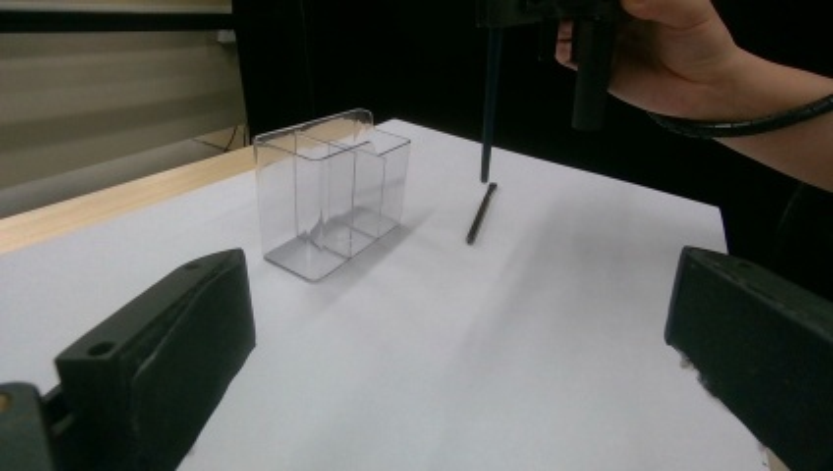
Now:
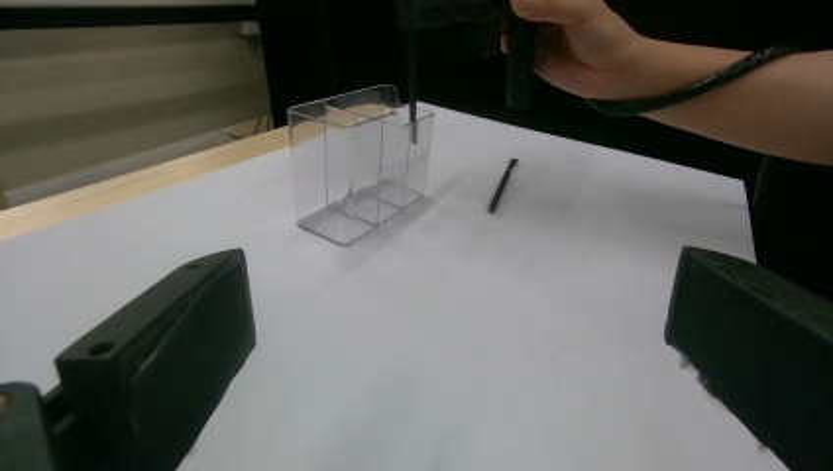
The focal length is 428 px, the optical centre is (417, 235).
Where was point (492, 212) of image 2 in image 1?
[470, 243]
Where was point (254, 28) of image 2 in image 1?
[230, 36]
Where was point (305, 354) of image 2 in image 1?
[266, 410]
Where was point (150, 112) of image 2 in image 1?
[120, 120]
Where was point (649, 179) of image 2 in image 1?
[627, 205]
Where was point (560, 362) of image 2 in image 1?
[540, 413]
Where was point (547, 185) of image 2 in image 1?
[526, 212]
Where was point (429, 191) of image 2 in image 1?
[405, 219]
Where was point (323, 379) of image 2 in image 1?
[284, 441]
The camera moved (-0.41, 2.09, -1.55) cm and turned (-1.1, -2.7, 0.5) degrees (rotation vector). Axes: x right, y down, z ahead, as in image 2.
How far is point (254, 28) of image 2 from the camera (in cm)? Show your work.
Same point in image 1: (230, 36)
Lens distortion: small
Without the rotation = (230, 36) rotated by (1.1, 2.7, -0.5) degrees = (250, 31)
Shift in x = 250 − 254 = -4 px, too small to triangulate
Estimated depth ≈ 168.7 cm
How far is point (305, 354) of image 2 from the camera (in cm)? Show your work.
Same point in image 1: (266, 410)
Lens distortion: small
Without the rotation = (266, 410) rotated by (1.1, 2.7, -0.5) degrees = (291, 399)
Shift in y = 399 − 354 = 45 px
Pixels from centre = 399 − 235 = 164 px
Depth = (focal length × move down − pixels from centre × move ahead) ÷ shift = (428 × 2.09 − 164 × (-1.55)) ÷ 45 = (894.52 − (-254.2)) ÷ 45 = 1148.72 ÷ 45 = 25.5 cm
